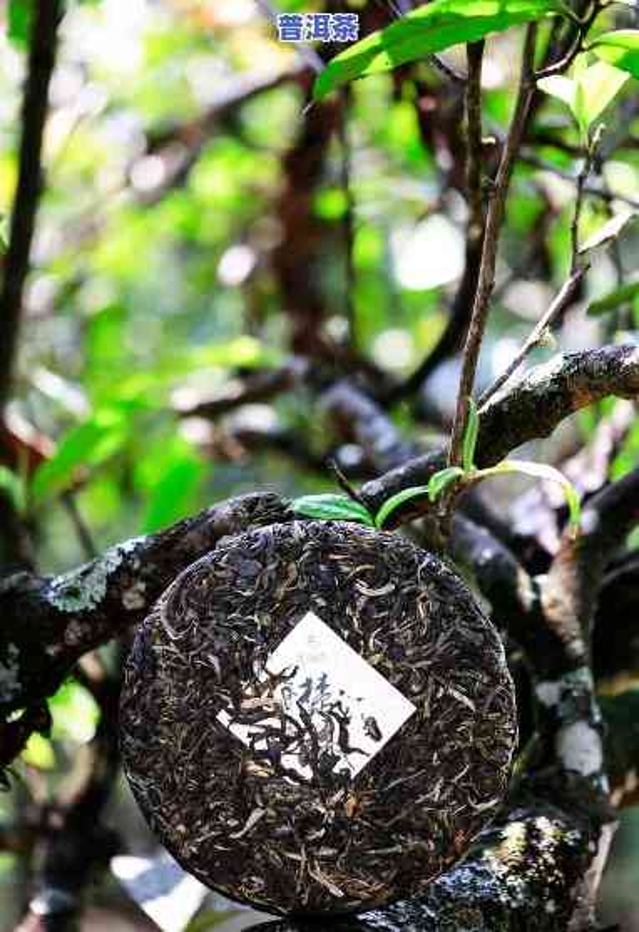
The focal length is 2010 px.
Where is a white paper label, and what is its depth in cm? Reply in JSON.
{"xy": [318, 706], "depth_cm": 100.2}
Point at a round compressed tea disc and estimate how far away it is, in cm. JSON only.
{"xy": [318, 716], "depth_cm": 100.1}
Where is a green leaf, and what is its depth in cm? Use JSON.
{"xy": [541, 474], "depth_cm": 103.4}
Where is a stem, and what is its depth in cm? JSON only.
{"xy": [492, 245], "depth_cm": 100.2}
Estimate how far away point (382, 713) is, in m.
1.004
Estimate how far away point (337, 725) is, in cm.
100.0
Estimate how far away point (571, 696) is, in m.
1.312
